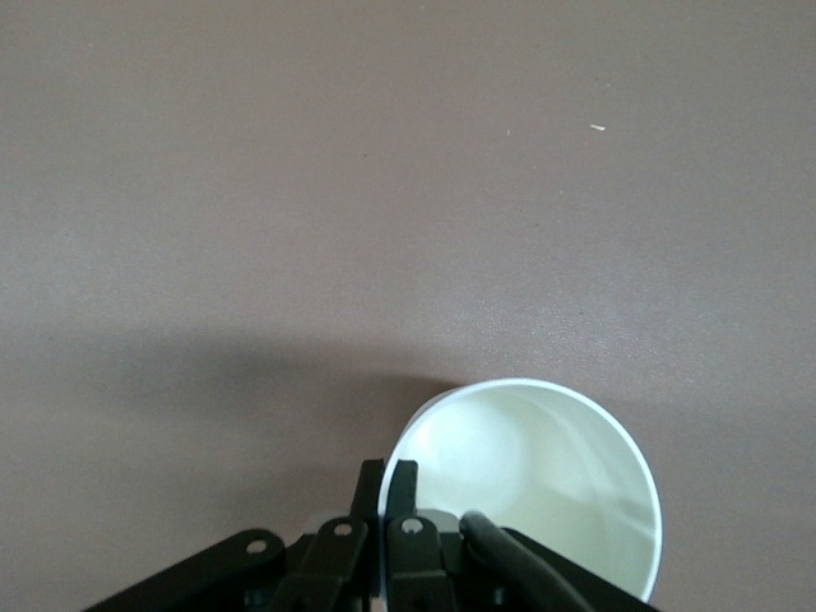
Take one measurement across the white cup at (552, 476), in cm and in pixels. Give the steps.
Actual size ≈ 8.3 cm
Opposite edges: (406, 427), (660, 513)
Size in the image = √((660 − 406)² + (513 − 427)²) = 268 px
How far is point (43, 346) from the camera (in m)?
0.219
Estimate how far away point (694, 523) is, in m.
0.201
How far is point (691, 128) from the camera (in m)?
0.216
